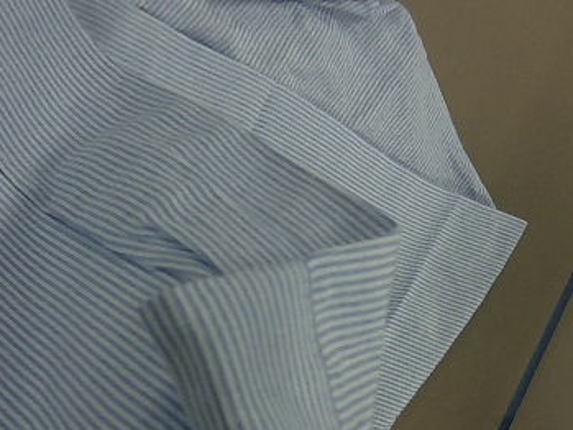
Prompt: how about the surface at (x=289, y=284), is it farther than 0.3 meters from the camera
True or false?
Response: false

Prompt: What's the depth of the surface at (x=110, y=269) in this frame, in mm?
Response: 240

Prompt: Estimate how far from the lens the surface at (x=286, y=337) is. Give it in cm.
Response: 18.2

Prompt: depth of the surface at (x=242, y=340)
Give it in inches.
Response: 6.9

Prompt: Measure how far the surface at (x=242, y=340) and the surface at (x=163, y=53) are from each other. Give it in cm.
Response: 20.0

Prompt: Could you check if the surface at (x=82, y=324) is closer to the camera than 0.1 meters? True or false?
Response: false

